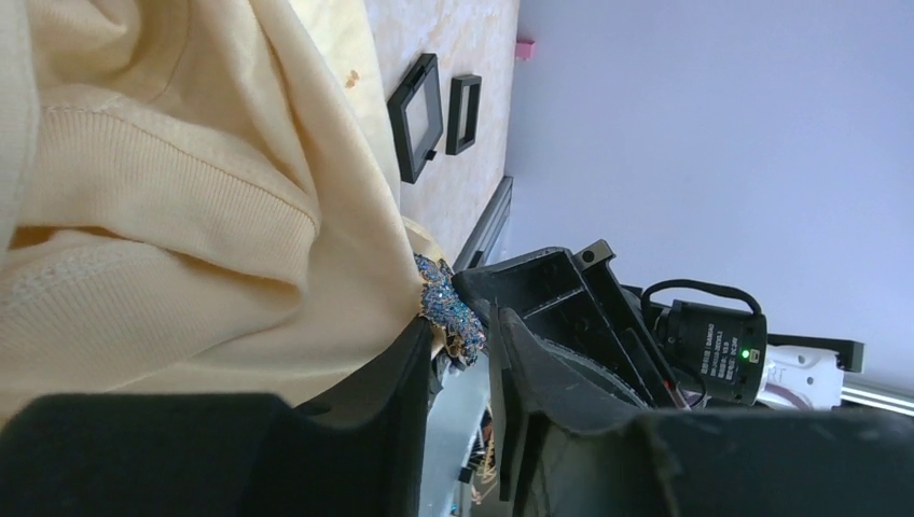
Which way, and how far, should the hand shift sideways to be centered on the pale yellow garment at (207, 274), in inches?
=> left: 2.8 inches
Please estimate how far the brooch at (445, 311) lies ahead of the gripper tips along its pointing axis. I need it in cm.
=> 0.6 centimetres
